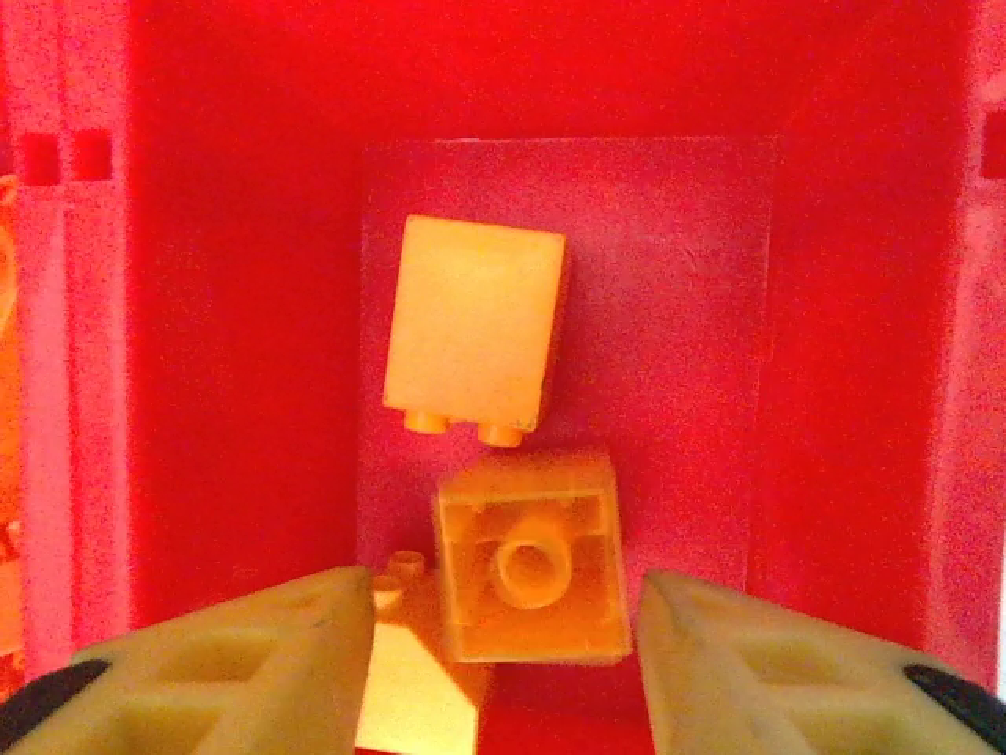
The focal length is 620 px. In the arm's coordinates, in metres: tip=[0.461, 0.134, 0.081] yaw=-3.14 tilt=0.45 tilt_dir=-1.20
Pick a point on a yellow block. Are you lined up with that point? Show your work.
Yellow block: at (533, 573)
Spot straight below the gripper: (528, 551)
Offset right in the image ~ 0.001 m
Offset up in the image ~ -0.005 m
Image right, in the arm's axes = (cos(yaw), sin(yaw)) = (cos(-3.14), sin(-3.14)) = (-1.000, -0.002)
Image up, in the arm's axes = (-sin(yaw), cos(yaw)) = (0.002, -1.000)
Move = offset right * image right + offset up * image up = 0.001 * (-1.000, -0.002) + (-0.005) * (0.002, -1.000) = (-0.001, 0.005) m
New position = tip + move = (0.461, 0.134) + (-0.001, 0.005) = (0.460, 0.139) m
Distance to move = sqrt((-0.001)**2 + 0.005**2) = 0.005 m
Lined up (within 0.02 m)? 0.005 < 0.02, so yes
